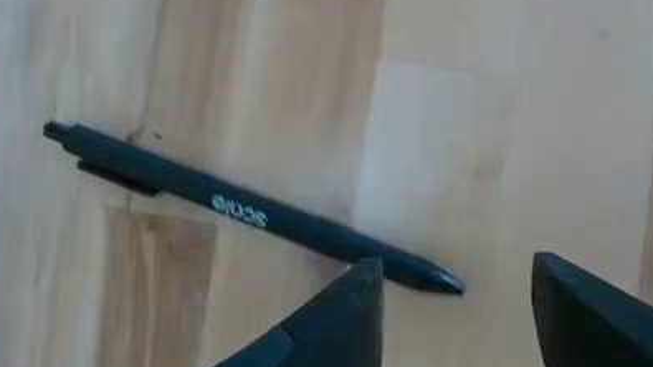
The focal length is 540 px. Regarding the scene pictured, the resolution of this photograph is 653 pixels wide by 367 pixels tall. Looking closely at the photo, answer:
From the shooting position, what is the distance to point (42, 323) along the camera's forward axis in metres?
0.190

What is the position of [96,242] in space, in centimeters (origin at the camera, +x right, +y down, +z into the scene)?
(-7.4, 1.9, 18.8)

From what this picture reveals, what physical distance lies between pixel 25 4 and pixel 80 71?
0.033m

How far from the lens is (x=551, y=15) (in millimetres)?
156

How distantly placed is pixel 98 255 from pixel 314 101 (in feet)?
0.287

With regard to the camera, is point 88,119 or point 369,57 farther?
point 88,119

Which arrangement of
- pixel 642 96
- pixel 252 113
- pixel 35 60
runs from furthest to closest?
1. pixel 35 60
2. pixel 252 113
3. pixel 642 96

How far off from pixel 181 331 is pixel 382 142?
8.8 cm

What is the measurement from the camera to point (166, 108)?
18.6 centimetres

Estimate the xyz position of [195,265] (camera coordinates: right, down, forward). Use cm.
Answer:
(-4.1, 2.6, 17.9)

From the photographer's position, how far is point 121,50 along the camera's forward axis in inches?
7.53

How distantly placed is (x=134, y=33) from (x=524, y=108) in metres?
0.131

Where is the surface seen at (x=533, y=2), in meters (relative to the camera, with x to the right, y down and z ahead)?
(0.064, -0.056, 0.158)

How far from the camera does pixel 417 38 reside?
16.6cm

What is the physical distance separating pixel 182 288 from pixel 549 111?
0.128 meters

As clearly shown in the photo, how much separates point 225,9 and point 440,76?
7.5cm

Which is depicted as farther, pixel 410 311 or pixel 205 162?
pixel 205 162

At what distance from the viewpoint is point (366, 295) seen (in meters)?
0.086

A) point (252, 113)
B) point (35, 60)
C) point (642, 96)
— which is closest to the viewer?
point (642, 96)

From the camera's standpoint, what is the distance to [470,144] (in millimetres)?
159

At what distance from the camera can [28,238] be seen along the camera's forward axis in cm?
19.4

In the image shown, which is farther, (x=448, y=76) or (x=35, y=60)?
(x=35, y=60)

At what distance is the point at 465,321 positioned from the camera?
0.511 feet
